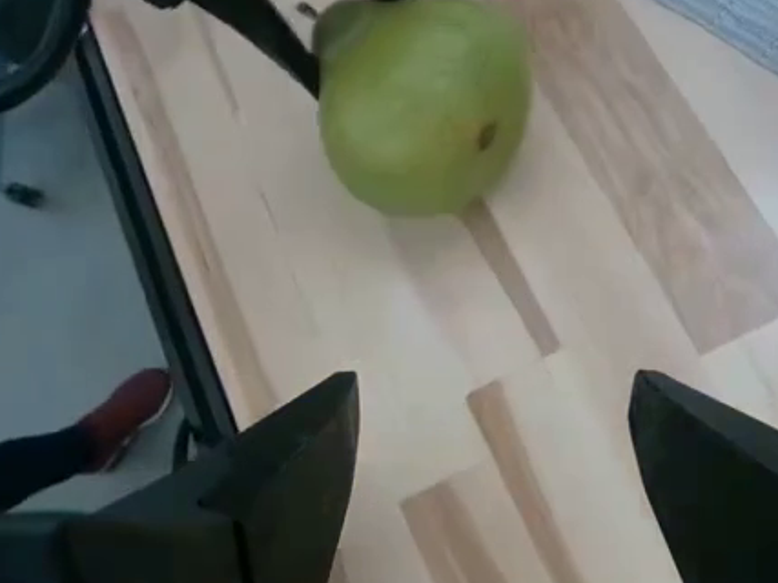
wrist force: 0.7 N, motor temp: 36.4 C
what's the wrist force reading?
The wrist force reads 0.7 N.
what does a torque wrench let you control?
how tightly a fastener is turned
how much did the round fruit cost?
can't tell from the photo
Check the distance from my fingertips to the pear at 421,101. [cm] Reply in plain English.
Around 11.9 centimetres to the pear at 421,101.
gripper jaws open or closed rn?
open
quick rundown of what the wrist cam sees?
A light wood tabletop with a round green fruit near the top and a black object touching its left side. Two dark gripper fingers come in from the bottom corners, and a bit of bluish-grey textured material shows at the top right. Past the table edge on the left there's a grey floor and someone's foot in a reddish shoe.
